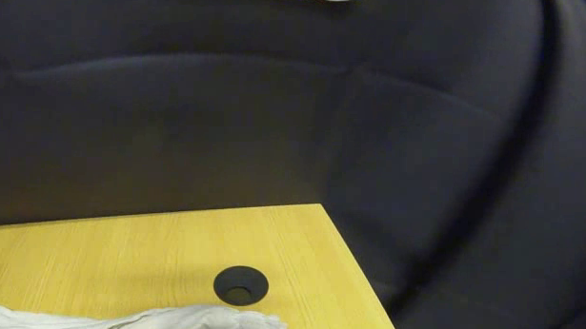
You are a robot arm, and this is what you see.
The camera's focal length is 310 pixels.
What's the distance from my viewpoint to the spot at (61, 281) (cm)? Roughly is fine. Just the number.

21

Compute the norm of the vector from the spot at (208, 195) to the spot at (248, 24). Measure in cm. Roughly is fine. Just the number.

22

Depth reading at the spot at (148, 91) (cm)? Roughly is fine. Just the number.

23

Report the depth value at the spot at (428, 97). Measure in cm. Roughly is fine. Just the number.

32

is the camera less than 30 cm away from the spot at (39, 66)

Yes

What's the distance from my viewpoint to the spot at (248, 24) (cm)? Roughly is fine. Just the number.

22

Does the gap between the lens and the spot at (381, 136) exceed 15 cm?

Yes

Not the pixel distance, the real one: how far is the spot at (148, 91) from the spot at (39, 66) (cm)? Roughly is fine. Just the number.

10

